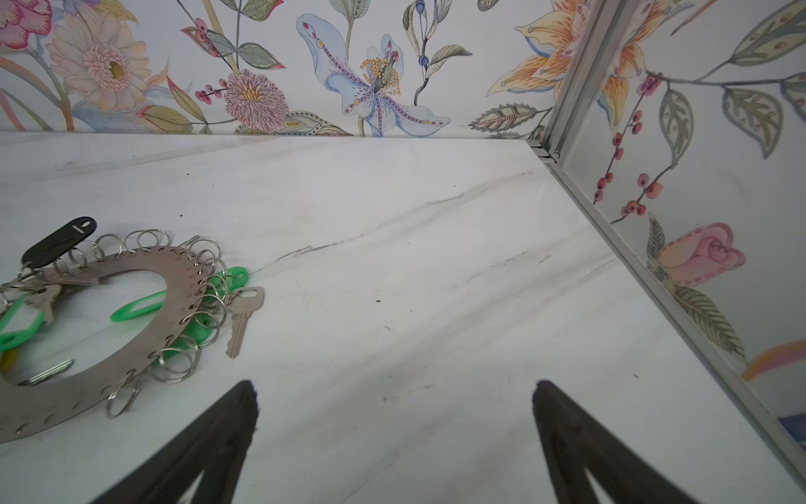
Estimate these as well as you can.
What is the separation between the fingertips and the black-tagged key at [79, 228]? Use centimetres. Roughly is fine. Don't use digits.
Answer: twenty-nine centimetres
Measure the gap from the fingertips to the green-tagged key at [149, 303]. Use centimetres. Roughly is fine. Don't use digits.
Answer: twenty-one centimetres
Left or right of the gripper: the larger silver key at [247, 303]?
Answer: left
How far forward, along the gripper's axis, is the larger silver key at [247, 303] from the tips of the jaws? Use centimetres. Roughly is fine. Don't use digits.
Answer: eleven centimetres
